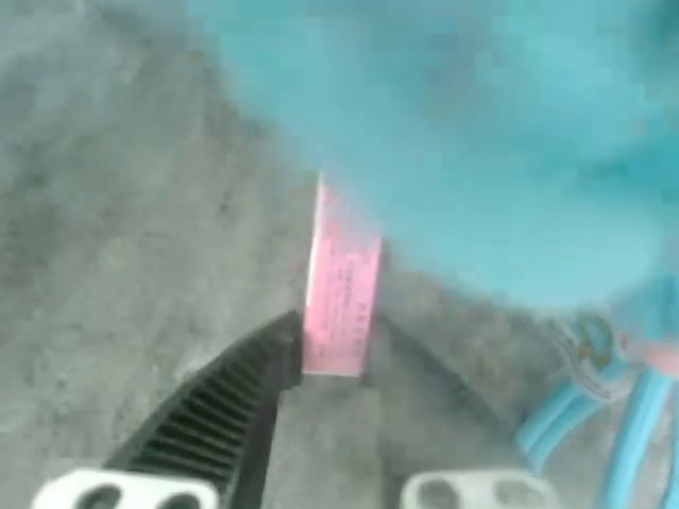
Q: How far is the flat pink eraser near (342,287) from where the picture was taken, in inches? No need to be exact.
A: 5
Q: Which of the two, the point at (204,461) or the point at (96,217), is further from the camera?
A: point at (96,217)
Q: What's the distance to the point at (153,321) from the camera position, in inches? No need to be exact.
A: 5
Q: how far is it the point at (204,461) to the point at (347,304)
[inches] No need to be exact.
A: 2
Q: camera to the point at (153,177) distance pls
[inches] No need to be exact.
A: 4
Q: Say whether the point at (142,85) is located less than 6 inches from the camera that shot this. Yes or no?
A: Yes.
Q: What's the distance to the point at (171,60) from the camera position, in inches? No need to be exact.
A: 4
